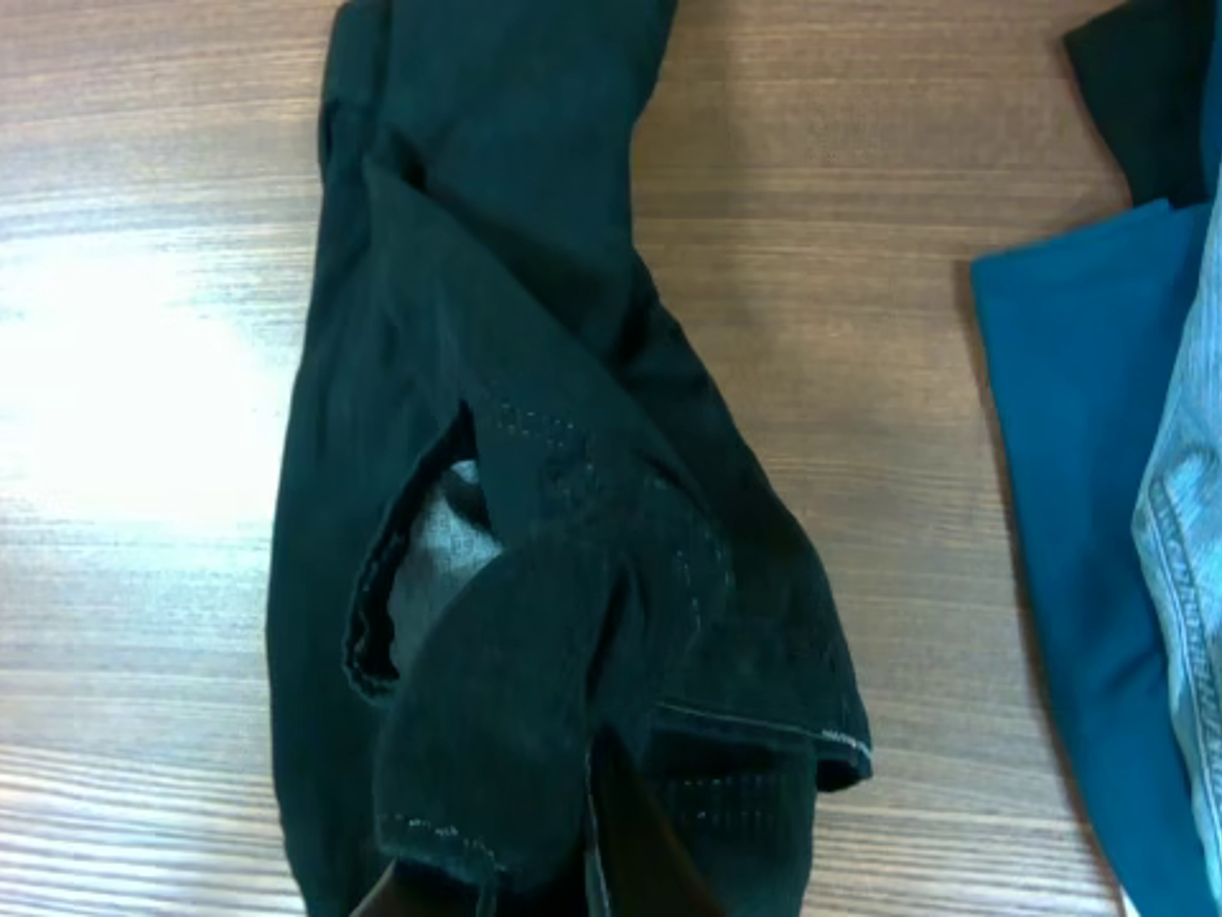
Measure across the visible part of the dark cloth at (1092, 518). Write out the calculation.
Actual size ≈ 26.3 cm
Edges: (1090, 228), (1095, 834)
Size in pixels = sqrt((1095 - 1090)^2 + (834 - 228)^2) = 606 px
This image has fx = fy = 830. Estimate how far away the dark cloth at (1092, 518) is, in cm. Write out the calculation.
Depth = focal length * actual size / size in pixels = 830 * 26.3 / 606 = 36.0 cm
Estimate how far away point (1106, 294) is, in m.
0.358
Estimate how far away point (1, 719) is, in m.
0.425
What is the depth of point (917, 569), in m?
0.373
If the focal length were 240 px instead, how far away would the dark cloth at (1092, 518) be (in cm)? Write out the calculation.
Depth = focal length * actual size / size in pixels = 240 * 26.3 / 606 = 10.4 cm
